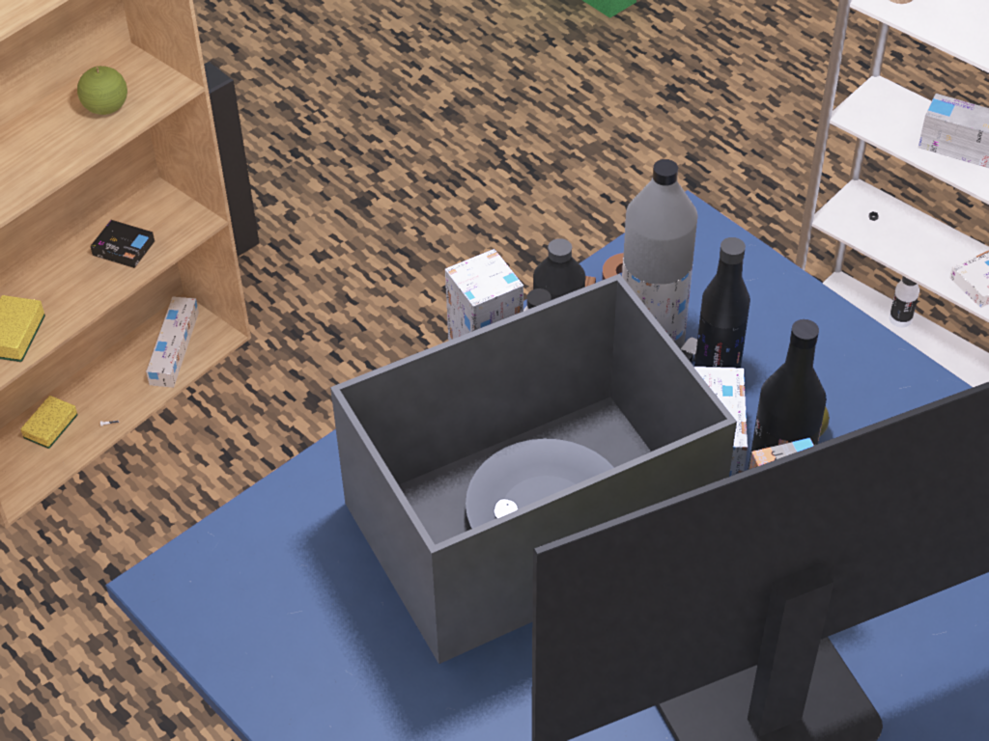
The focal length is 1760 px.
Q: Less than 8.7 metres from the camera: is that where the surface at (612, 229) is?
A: Yes
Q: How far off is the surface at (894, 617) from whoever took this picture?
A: Relative to the camera, the surface at (894, 617) sits at a depth of 2.05 metres.
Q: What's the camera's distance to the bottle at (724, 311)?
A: The bottle at (724, 311) has a depth from the camera of 2.18 metres.
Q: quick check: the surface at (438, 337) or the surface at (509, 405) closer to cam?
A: Of the surface at (438, 337) and the surface at (509, 405), the lower depth value goes to the surface at (509, 405).
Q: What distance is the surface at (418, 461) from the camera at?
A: The distance from the camera to the surface at (418, 461) is 2.17 metres.
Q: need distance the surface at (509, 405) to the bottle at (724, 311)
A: The real-world distance between the surface at (509, 405) and the bottle at (724, 311) is approximately 0.29 metres.
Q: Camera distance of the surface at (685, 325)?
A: Looking through the camera, the surface at (685, 325) is about 2.29 metres away.
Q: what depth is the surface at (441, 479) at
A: The surface at (441, 479) appears at a camera distance of 2.19 metres.
